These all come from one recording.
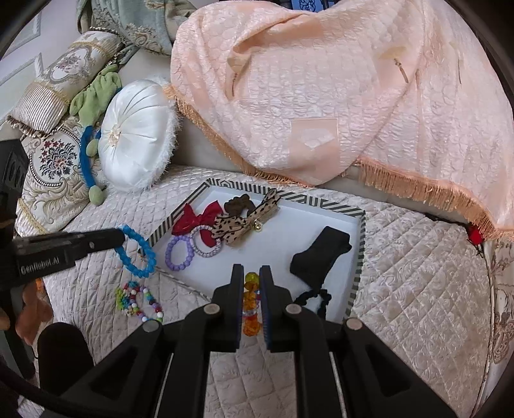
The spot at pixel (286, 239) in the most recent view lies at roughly 31.9 cm from the camera.
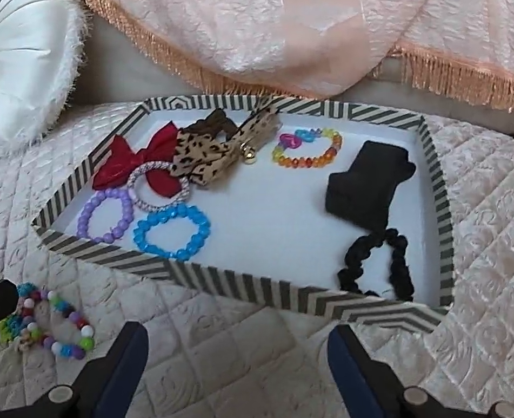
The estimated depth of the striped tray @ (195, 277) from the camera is 21.0 cm.
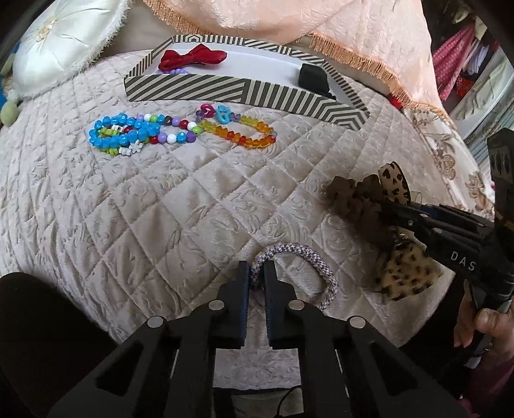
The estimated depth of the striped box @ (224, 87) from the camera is 18.9 cm.
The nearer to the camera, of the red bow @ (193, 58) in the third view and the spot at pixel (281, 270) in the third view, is the spot at pixel (281, 270) in the third view.
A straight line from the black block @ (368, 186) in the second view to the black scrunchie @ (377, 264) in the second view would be 5.8 cm long.
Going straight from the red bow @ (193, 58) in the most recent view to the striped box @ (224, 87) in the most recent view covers 12.4 cm.
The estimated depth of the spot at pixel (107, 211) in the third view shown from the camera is 11.8 cm.
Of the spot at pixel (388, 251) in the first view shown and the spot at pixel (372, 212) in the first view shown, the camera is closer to the spot at pixel (388, 251) in the first view shown.
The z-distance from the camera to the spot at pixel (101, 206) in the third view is 11.9 cm.
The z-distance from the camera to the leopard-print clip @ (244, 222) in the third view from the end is 33.6 cm.
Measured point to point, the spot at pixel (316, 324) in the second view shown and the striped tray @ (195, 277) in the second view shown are 8.5 cm apart.
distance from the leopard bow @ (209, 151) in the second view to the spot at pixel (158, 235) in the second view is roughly 8.9 cm
